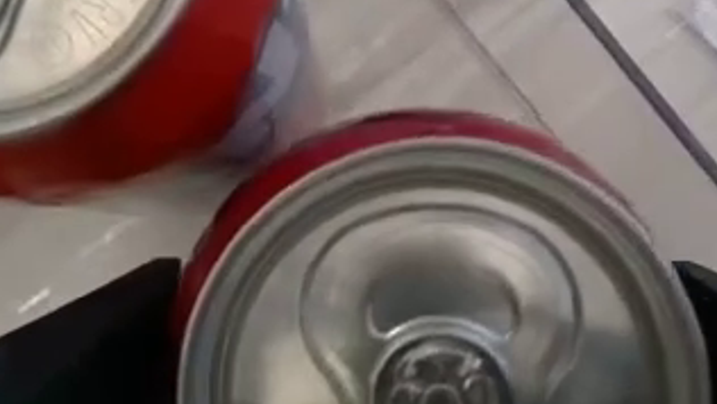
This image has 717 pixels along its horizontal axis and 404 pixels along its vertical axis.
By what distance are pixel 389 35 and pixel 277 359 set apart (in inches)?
5.35

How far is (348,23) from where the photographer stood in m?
0.20

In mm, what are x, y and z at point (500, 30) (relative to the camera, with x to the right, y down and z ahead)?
(39, -47, 201)

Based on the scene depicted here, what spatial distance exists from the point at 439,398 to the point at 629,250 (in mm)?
26

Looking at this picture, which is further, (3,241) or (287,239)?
(3,241)

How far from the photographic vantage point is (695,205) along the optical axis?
0.20m

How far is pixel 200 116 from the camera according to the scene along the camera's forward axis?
89 millimetres

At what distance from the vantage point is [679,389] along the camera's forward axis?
0.271ft

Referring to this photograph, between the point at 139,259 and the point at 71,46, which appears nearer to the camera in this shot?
the point at 71,46

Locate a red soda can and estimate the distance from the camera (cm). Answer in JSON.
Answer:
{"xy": [441, 355], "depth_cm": 8.0}

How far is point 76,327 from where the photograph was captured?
80 millimetres

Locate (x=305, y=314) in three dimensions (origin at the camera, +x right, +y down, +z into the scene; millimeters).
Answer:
(-6, 12, 82)

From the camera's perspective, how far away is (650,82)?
0.659ft

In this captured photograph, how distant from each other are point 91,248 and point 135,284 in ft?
0.37

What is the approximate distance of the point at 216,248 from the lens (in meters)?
0.09

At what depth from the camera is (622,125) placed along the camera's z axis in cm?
20.1

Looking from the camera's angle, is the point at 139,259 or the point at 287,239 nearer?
the point at 287,239
